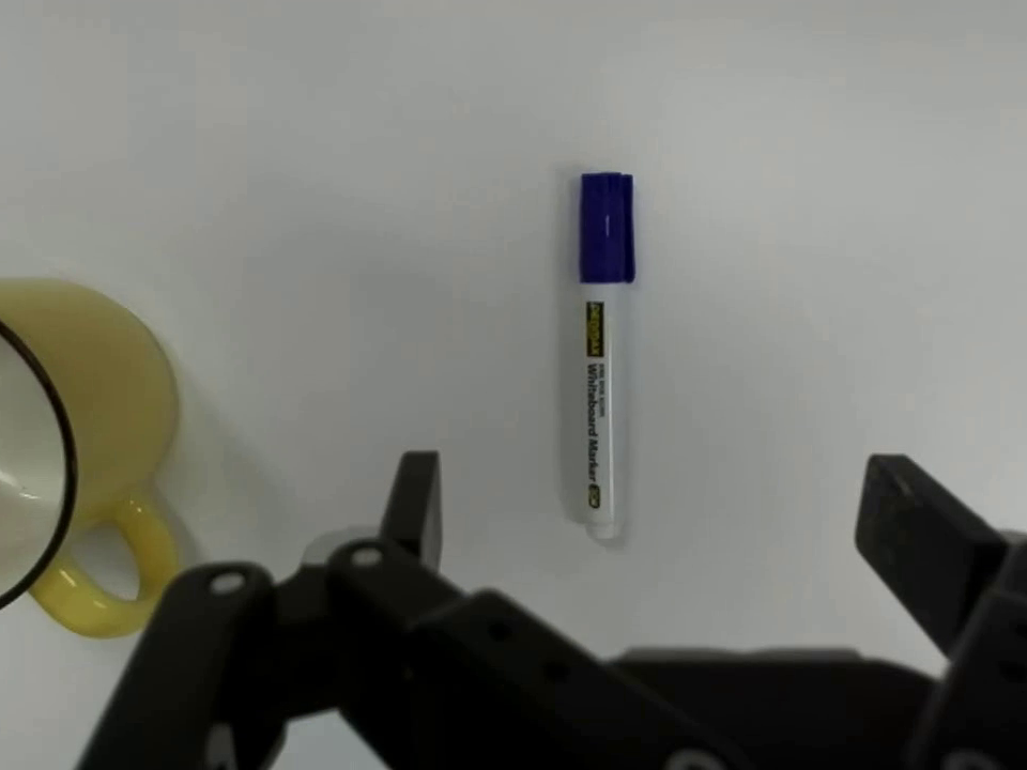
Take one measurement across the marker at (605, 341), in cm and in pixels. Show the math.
Real span: about 13.1 cm
Edges: (603, 539), (608, 173)
Span in pixels = sqrt((608 - 603)^2 + (539 - 173)^2) = 366 px
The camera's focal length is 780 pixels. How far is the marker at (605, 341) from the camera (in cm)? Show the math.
Distance from the camera = focal length * real span / span in pixels = 780 * 13.1 / 366 = 27.9 cm
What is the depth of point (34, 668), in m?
0.310
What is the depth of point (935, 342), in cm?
29.2
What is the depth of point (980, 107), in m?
0.276
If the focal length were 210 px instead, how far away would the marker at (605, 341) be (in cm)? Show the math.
Distance from the camera = focal length * real span / span in pixels = 210 * 13.1 / 366 = 7.5 cm
